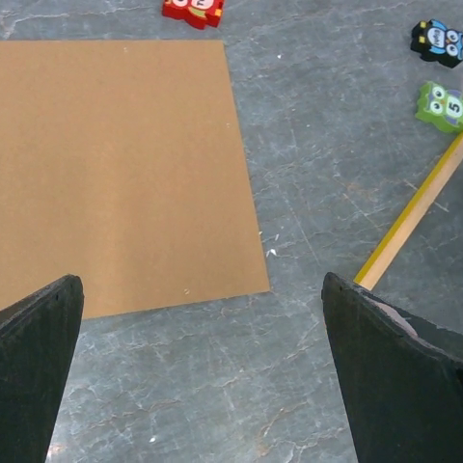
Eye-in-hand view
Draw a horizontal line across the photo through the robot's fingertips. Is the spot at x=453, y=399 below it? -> Yes.
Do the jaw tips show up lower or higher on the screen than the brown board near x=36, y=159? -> Lower.
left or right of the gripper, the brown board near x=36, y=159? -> Left.
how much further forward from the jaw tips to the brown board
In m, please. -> 0.244 m.
